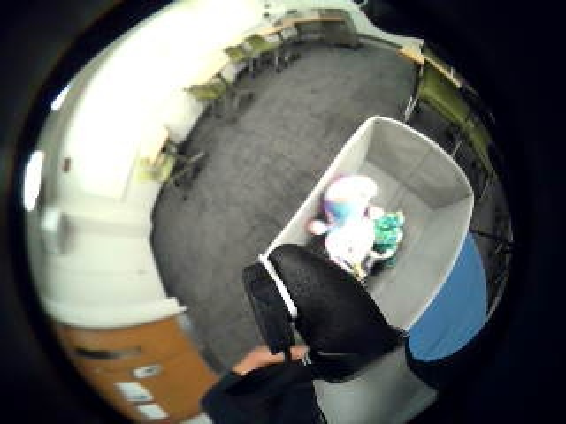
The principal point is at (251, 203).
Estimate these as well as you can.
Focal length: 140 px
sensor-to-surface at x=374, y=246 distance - 271 mm
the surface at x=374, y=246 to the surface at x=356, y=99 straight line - 1808 mm
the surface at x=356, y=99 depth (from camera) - 1086 mm
